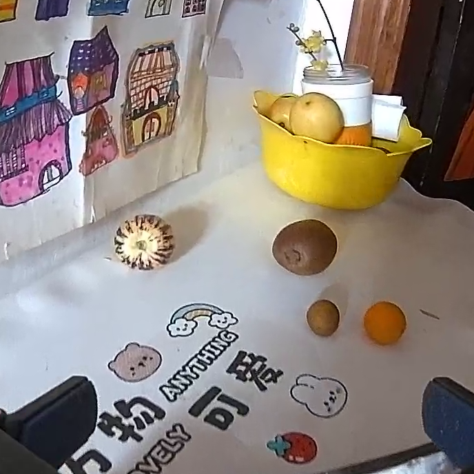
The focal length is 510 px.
Suppose a toy car drives from the small brown fruit @ column 322, row 316 straight to the photo's right side. Does it have to cross the middle of the photo?
no
Sorting the image centre and the yellow bowl @ column 337, row 176 by x descending, which comes first, the object or the centre?
the object
Would turning the camera left reduce the error in centring the small brown fruit @ column 322, row 316?
no
